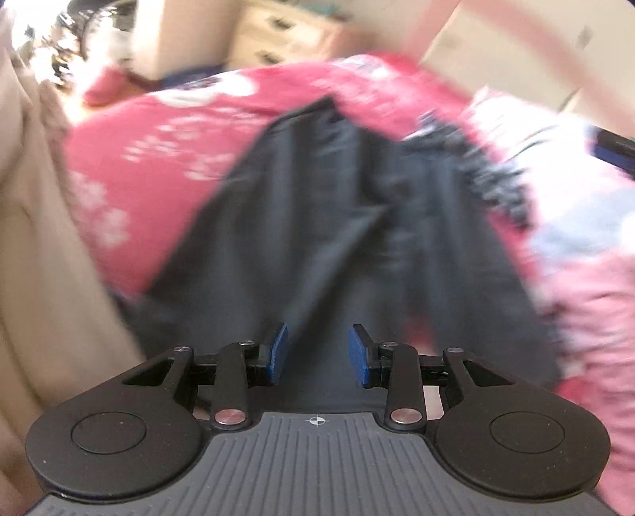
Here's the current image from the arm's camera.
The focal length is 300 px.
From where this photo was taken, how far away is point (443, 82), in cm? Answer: 96.6 cm, roughly.
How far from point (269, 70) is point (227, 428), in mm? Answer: That's roughly 621 mm.
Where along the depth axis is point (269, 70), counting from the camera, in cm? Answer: The depth is 50.5 cm.
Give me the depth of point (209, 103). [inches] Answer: It's about 14.6 in away.
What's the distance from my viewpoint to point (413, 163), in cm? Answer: Its depth is about 44.5 cm.
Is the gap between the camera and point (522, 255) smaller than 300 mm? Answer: no
